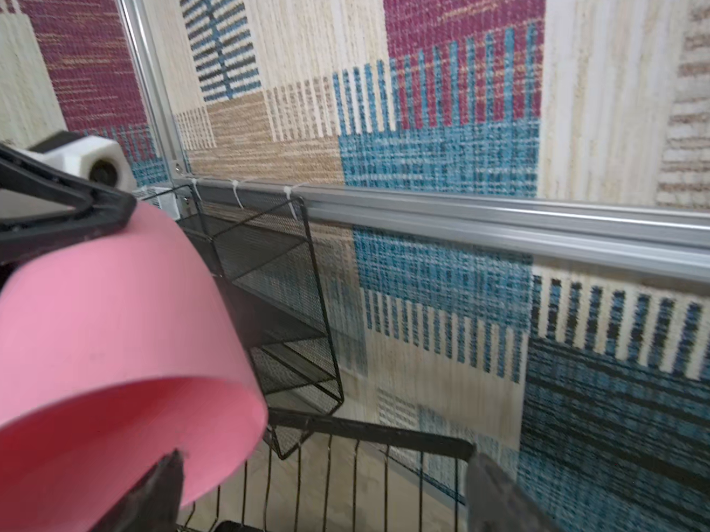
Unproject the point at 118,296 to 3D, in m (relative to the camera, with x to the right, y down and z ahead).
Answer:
(-0.067, 0.008, 0.098)

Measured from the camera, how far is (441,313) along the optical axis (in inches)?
17.04

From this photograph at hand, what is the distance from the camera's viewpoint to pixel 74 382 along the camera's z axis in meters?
0.08

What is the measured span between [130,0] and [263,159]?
36.6 centimetres

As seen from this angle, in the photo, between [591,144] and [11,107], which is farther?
[11,107]

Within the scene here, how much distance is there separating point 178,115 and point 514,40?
0.58 meters

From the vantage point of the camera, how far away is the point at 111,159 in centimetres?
19.9

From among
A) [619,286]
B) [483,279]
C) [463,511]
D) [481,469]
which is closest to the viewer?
[481,469]

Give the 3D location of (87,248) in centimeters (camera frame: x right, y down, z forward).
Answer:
(-8.6, -0.5, 10.9)

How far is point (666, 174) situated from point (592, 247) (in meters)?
0.08

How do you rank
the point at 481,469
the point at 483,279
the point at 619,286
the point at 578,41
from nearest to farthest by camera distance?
the point at 481,469 < the point at 578,41 < the point at 619,286 < the point at 483,279

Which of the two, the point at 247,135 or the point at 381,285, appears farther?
the point at 247,135

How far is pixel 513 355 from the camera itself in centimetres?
39.2

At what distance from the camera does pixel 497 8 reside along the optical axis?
28.4 centimetres

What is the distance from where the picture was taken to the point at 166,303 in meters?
0.10

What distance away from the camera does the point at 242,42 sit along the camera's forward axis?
46.6 cm

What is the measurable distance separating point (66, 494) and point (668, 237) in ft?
0.97

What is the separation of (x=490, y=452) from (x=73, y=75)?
0.81 meters

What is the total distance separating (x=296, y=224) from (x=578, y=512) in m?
0.42

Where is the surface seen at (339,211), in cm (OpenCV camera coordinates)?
(-1.8, -5.3, 38.6)

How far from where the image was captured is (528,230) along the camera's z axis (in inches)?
10.50

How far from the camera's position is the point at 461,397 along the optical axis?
45.7 cm

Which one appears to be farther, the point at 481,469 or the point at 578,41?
the point at 578,41
